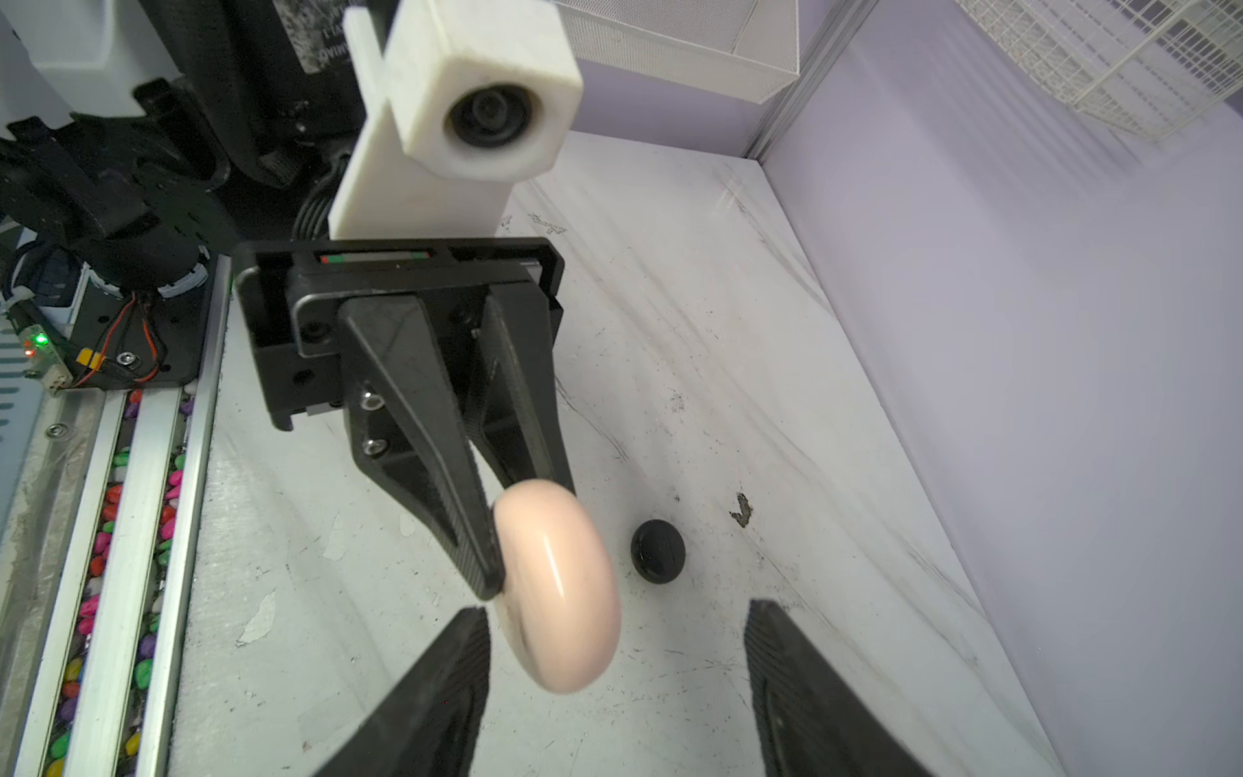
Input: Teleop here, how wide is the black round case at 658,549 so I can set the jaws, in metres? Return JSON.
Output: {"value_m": 0.048}
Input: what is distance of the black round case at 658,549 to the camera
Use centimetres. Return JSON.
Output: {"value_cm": 37.3}
